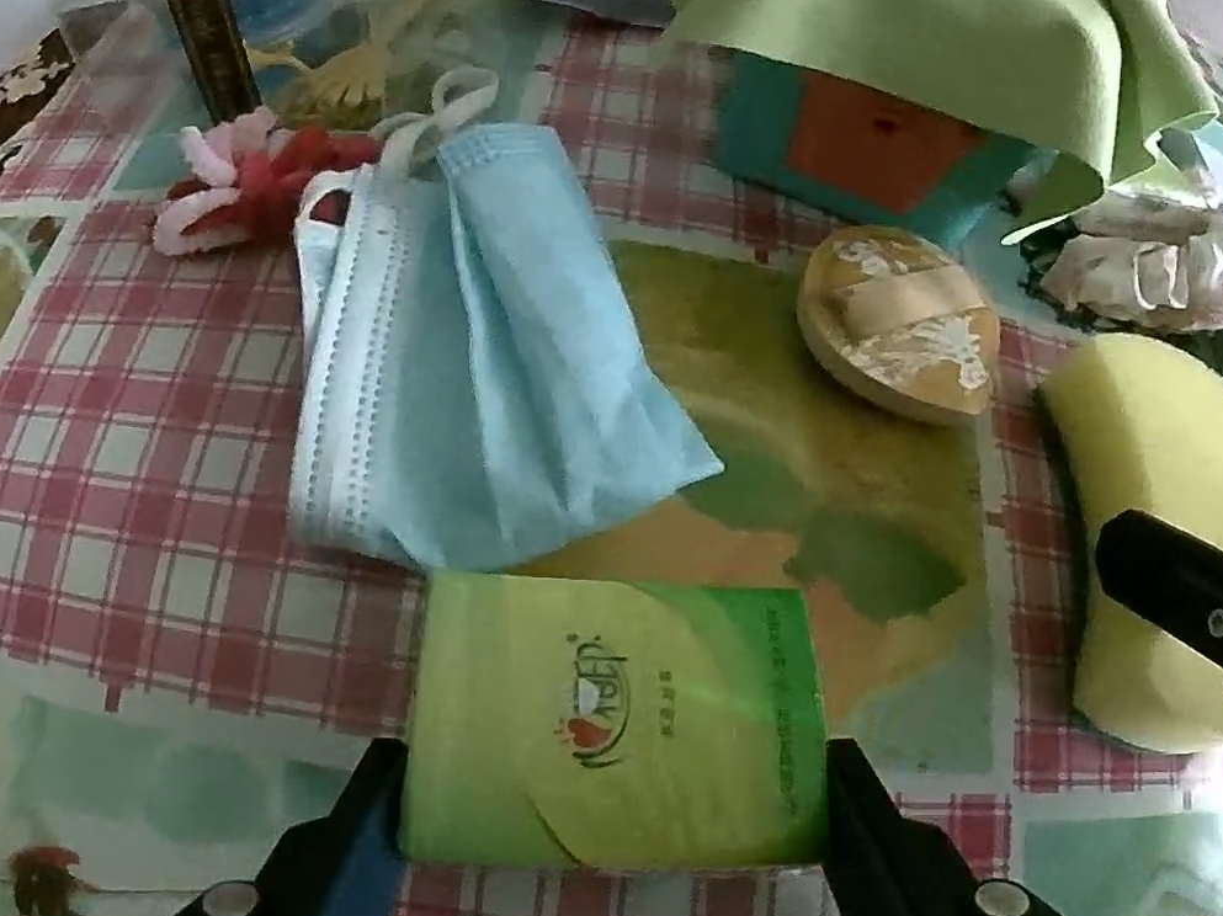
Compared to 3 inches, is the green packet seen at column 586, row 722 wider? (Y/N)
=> N
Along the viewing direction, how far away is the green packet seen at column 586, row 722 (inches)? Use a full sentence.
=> The distance from the camera to the green packet seen at column 586, row 722 is 4 inches.
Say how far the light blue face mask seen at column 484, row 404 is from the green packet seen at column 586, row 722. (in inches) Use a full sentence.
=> The distance from the light blue face mask seen at column 484, row 404 to the green packet seen at column 586, row 722 is 2 inches.
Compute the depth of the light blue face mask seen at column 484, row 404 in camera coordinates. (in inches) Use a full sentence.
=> The light blue face mask seen at column 484, row 404 is at a depth of 5 inches.
